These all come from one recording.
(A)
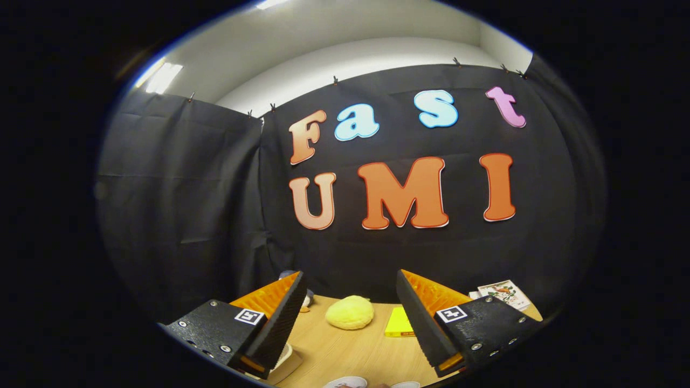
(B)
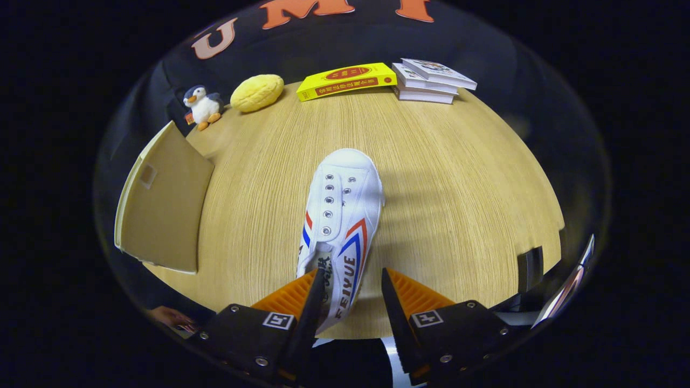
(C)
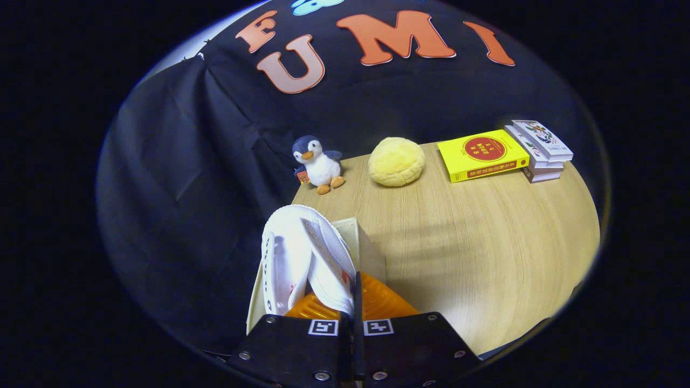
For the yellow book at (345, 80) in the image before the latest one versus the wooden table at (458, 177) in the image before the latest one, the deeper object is the yellow book.
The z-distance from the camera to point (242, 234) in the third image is 78 centimeters.
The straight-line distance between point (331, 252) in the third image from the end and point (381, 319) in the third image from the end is 44 centimeters.
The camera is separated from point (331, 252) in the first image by 83 centimeters.
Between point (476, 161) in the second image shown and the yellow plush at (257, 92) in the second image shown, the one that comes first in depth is point (476, 161) in the second image shown.
